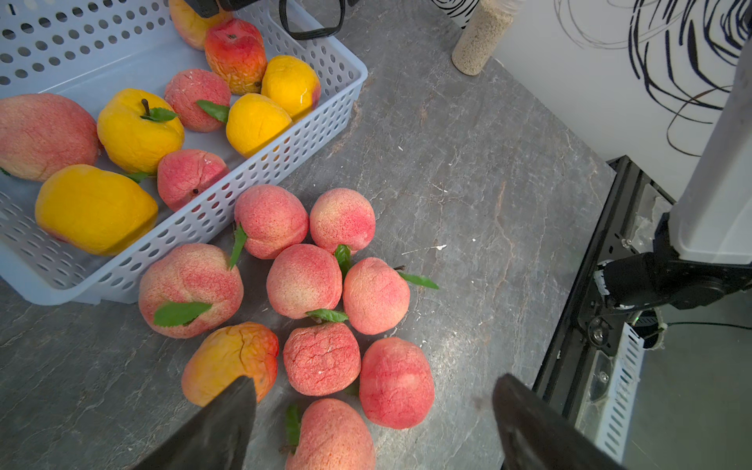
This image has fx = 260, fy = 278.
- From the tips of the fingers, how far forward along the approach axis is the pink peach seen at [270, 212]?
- Looks like 16 cm.
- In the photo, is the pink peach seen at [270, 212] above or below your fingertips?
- In the photo, the pink peach seen at [270, 212] is above the fingertips.
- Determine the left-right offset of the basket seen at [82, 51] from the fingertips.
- 32 cm to the left to line up with the basket seen at [82, 51].
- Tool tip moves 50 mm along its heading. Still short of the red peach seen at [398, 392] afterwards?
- Yes
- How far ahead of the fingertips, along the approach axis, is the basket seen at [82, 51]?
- The basket seen at [82, 51]: 28 cm.
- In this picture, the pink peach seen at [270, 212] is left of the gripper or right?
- Left, no doubt.
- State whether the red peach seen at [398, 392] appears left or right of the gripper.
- Looks like right.
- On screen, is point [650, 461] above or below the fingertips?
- Point [650, 461] appears below the fingertips in the camera image.
